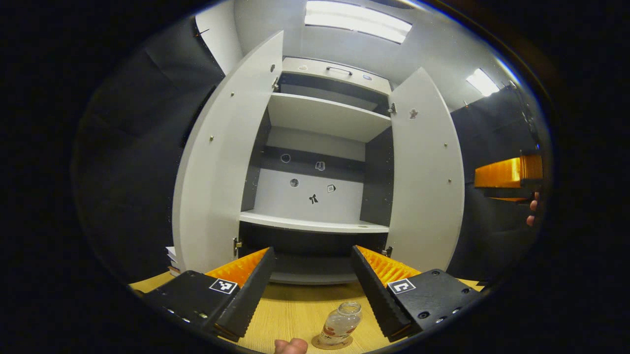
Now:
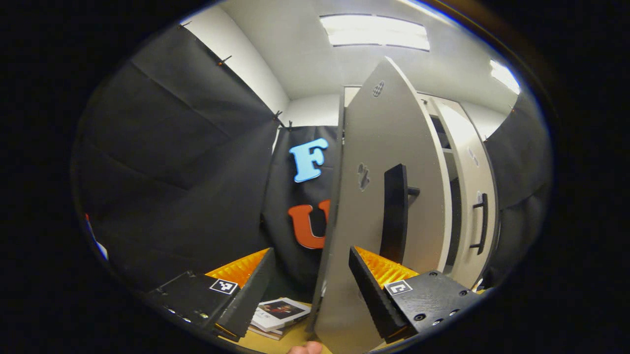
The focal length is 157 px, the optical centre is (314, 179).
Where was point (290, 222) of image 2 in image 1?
hidden
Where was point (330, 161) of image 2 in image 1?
hidden
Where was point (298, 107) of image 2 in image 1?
hidden
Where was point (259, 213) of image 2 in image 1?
hidden
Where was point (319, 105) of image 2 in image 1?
hidden
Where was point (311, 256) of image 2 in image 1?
hidden
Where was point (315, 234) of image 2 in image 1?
hidden
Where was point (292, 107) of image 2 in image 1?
hidden
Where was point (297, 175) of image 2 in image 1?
hidden
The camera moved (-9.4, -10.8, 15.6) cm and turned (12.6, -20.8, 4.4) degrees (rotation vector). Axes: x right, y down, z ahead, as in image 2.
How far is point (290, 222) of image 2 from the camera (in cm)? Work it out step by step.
Same point in image 1: hidden, so can't triangulate
Estimated depth ≈ 97.6 cm
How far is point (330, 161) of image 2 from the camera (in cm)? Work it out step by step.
Same point in image 1: hidden, so can't triangulate
Estimated depth ≈ 107.9 cm
